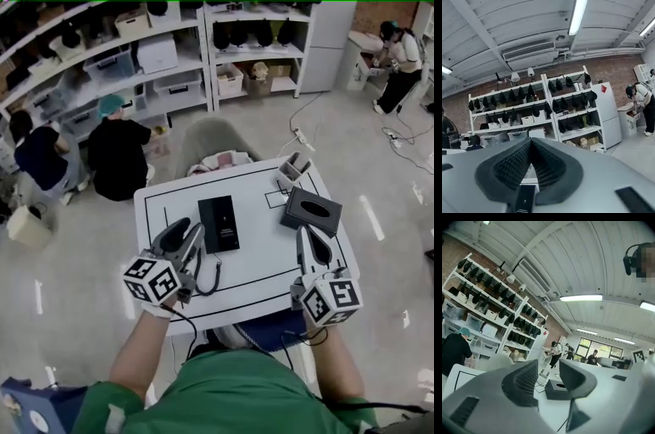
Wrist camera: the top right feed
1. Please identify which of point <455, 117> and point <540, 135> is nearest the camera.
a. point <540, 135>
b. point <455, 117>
a.
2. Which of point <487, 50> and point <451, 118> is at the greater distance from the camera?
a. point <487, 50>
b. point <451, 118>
b.
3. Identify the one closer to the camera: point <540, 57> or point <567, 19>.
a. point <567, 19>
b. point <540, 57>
a.
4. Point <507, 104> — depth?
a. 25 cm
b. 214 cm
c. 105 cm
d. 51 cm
b.
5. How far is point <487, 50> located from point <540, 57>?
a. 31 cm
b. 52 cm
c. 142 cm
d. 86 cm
c.
